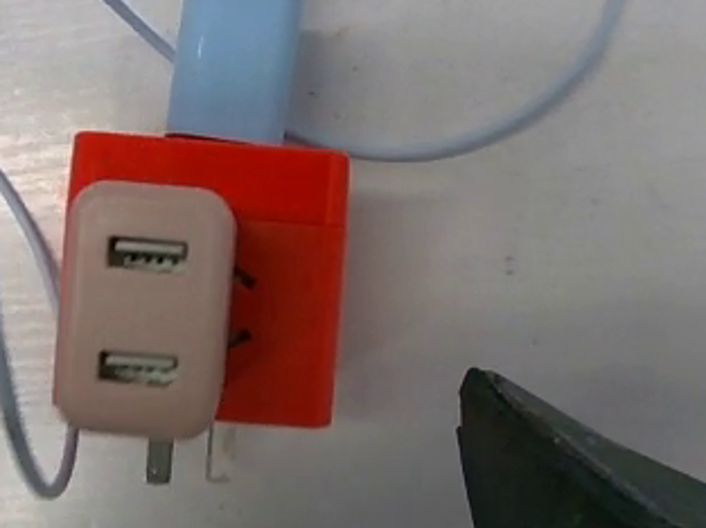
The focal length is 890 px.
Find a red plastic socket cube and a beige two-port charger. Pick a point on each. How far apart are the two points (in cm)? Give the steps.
Red plastic socket cube: pixel (287, 298), depth ≈ 18.2 cm
Beige two-port charger: pixel (140, 298), depth ≈ 13.8 cm
Difference in the image plane ≈ 2.5 cm
Depth difference = 18.2 - 13.8 = 4.4 cm
Straight-line distance = √(difference in the image plane² + depth difference²) = √(2.5² + 4.4²) = 5.1 cm
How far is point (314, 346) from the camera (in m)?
0.183
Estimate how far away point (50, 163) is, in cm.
24.1
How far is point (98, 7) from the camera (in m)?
0.241
